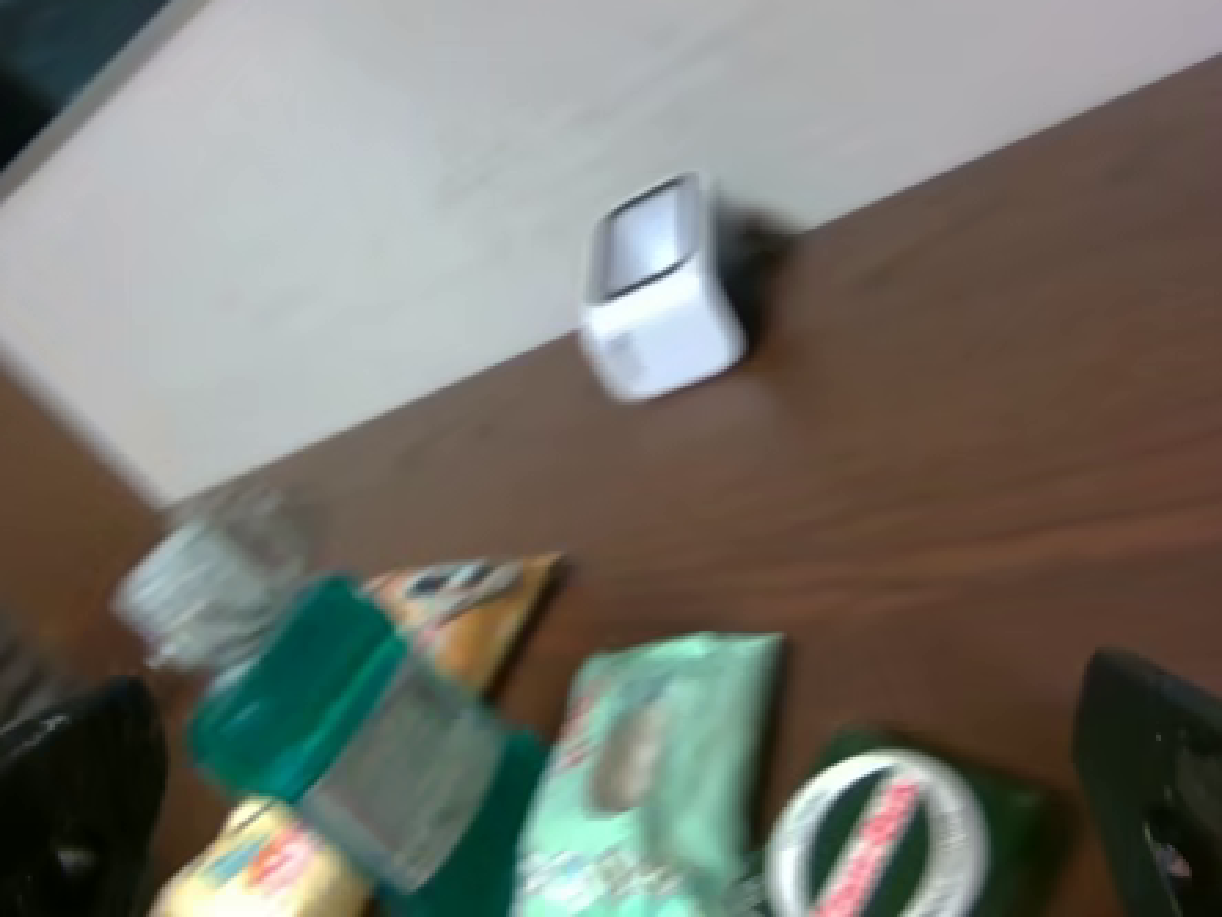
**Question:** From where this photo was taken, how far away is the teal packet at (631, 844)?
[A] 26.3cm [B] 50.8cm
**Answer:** [A]

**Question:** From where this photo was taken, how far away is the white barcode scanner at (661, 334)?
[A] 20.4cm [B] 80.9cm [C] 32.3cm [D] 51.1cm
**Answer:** [D]

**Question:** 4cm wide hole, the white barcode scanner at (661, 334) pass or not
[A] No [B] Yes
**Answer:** [A]

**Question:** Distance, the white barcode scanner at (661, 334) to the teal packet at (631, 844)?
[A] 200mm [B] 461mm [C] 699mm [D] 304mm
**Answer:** [D]

